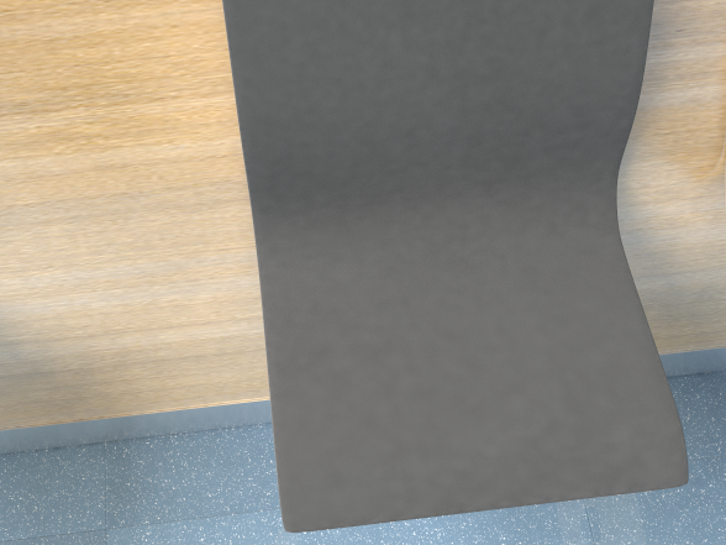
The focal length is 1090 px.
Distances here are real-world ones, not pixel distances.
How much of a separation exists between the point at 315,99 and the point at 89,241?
40 cm

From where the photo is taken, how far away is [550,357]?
4.56ft

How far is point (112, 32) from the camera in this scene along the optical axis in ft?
4.19

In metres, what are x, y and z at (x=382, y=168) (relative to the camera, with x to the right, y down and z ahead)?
(0.02, -0.13, 1.39)

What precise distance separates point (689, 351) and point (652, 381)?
44 cm

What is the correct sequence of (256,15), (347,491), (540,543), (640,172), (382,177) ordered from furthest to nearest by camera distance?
(540,543) → (640,172) → (382,177) → (347,491) → (256,15)

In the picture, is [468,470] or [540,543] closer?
[468,470]

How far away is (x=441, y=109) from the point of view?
1323 mm

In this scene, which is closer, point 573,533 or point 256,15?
point 256,15

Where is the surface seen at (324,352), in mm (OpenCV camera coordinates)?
(-50, 102, 1396)

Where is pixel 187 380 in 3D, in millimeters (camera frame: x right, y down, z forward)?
(-271, 165, 1682)

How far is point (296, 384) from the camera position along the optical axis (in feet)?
4.49

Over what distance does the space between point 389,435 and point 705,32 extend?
2.10ft

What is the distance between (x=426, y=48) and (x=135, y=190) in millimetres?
438

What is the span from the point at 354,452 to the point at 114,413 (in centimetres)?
55

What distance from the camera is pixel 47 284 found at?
1522 millimetres

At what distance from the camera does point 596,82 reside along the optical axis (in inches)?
52.1

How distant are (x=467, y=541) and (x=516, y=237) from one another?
499mm

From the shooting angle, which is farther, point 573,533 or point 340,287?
point 573,533

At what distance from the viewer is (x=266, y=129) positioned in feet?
4.30

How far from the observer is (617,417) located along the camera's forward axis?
52.8 inches

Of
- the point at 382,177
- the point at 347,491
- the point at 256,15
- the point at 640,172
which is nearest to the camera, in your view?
the point at 256,15

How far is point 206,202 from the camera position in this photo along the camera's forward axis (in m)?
1.46
